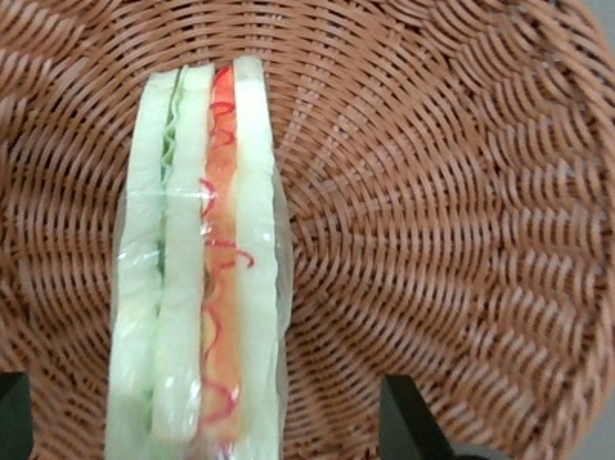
What's the camera depth reading for the spot at pixel (402, 66)? Round it. Approximately 0.25m.
does the basket seen at (450, 124) exceed 0.37m in distance from the camera
Yes or no? No.
What is the distance between the camera and the spot at pixel (258, 109)? Round it. Approximately 0.21m.
Find the depth of the sandwich. Round it. Approximately 0.18m.
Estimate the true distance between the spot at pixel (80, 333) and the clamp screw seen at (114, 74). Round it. Can't see any clamp screw.
